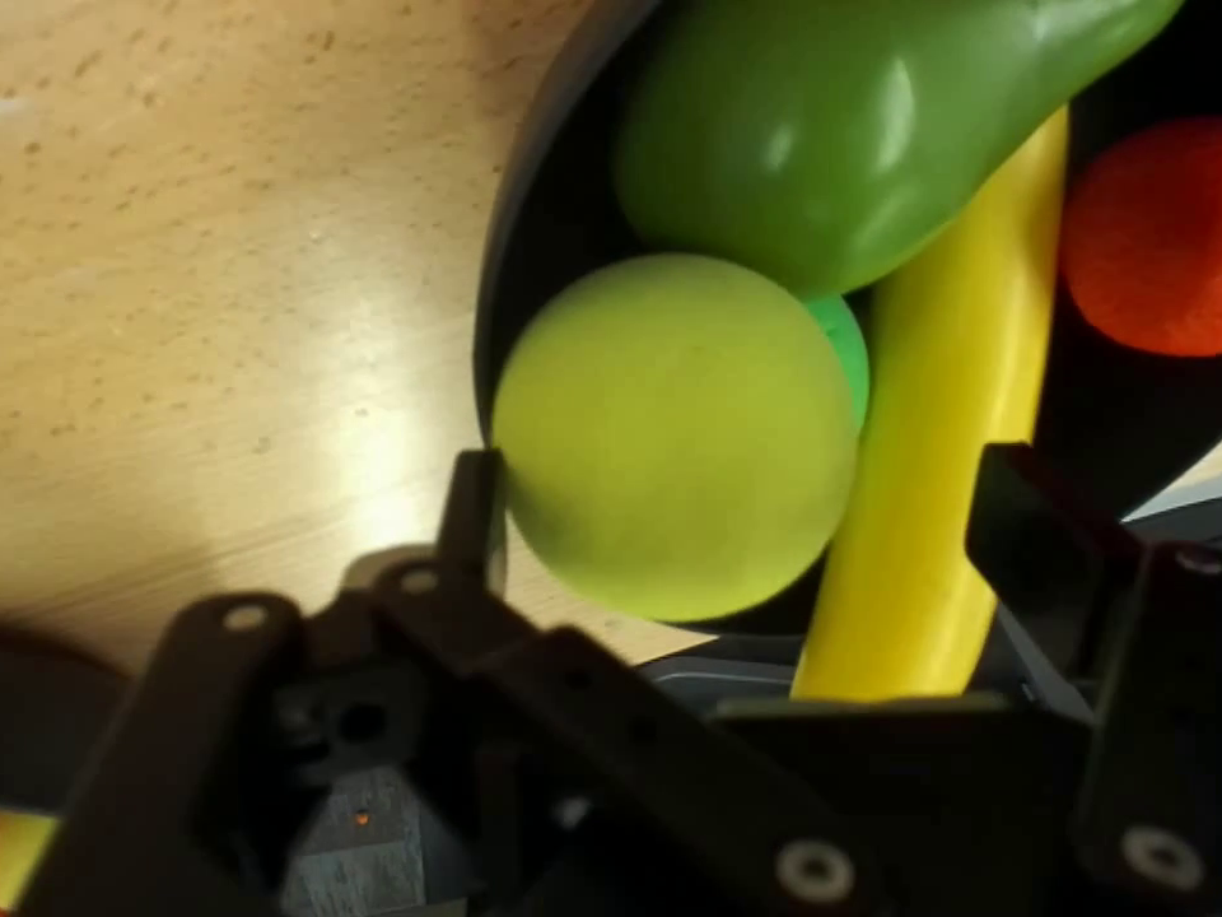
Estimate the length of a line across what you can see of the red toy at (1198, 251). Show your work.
Real span ≈ 4.4 cm
Endpoints: (1198, 116), (1198, 357)
Span in the image = 357 - 116 = 241 px
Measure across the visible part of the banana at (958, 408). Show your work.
Real span ≈ 3.4 cm
Endpoints: (873, 391), (1033, 424)
Span in the image = √((1033 - 873)² + (424 - 391)²) = 163 px
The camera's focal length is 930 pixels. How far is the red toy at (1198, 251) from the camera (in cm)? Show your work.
Distance from the camera = focal length × real span / span in the image = 930 × 4.4 / 241 = 17.0 cm
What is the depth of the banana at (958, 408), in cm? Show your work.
Distance from the camera = focal length × real span / span in the image = 930 × 3.4 / 163 = 19.4 cm
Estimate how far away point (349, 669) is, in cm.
11.0
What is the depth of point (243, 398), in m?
0.226
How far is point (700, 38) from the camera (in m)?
0.152
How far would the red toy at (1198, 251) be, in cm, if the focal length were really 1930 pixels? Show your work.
Distance from the camera = focal length × real span / span in the image = 1930 × 4.4 / 241 = 35.2 cm
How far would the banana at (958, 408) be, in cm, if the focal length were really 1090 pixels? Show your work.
Distance from the camera = focal length × real span / span in the image = 1090 × 3.4 / 163 = 22.7 cm
